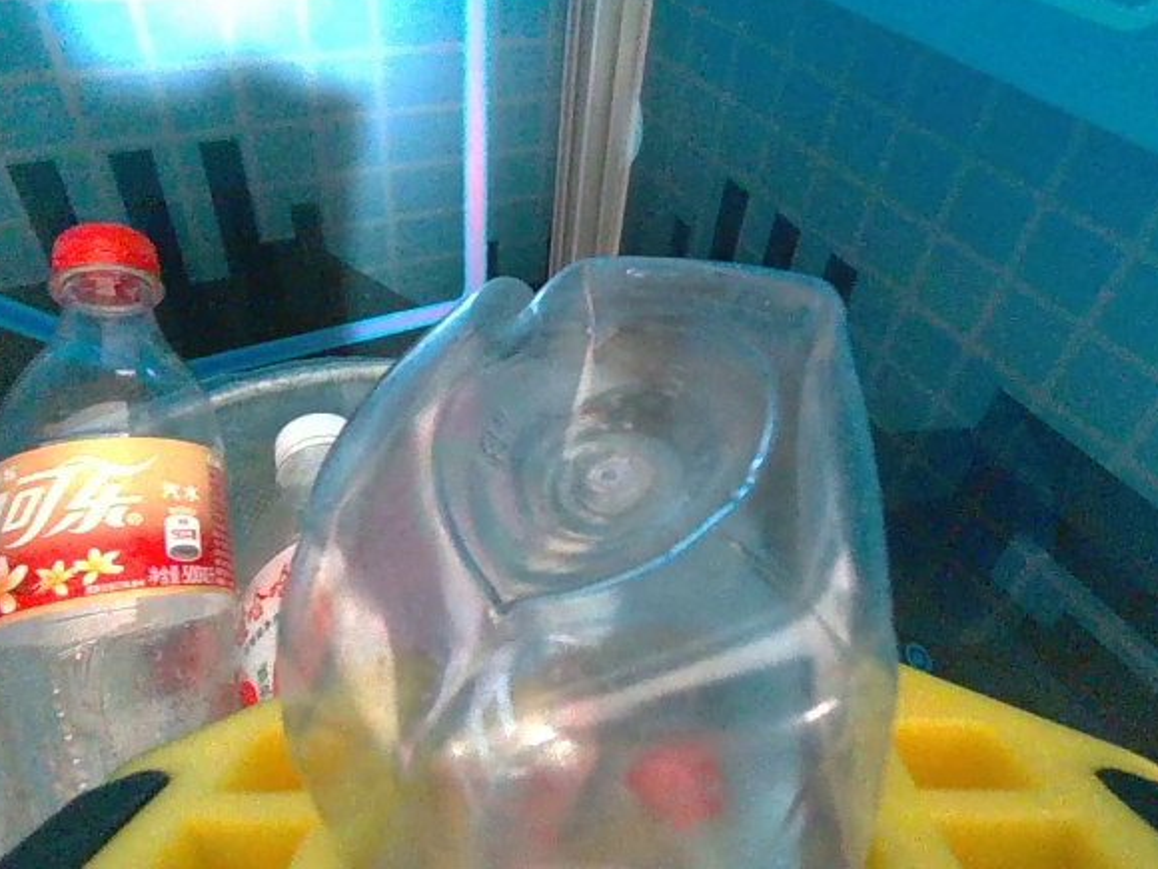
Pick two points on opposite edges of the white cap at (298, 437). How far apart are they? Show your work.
Actual span ≈ 2.9 cm
Edges: (274, 449), (341, 418)
Apparent span = √((341 - 274)² + (449 - 418)²) = 74 px
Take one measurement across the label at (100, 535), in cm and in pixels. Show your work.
Actual span ≈ 4.4 cm
Edges: (85, 441), (111, 596)
Apparent span = √((111 - 85)² + (596 - 441)²) = 157 px
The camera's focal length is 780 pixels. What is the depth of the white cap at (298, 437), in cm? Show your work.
Depth = focal length × actual span / apparent span = 780 × 2.9 / 74 = 30.6 cm
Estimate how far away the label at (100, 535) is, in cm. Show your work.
Depth = focal length × actual span / apparent span = 780 × 4.4 / 157 = 21.9 cm
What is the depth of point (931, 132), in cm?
33.1
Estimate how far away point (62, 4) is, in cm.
35.0
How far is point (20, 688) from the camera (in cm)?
19.9
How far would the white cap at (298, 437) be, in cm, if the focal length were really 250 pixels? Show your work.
Depth = focal length × actual span / apparent span = 250 × 2.9 / 74 = 9.8 cm
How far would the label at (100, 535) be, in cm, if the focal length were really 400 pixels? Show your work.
Depth = focal length × actual span / apparent span = 400 × 4.4 / 157 = 11.2 cm
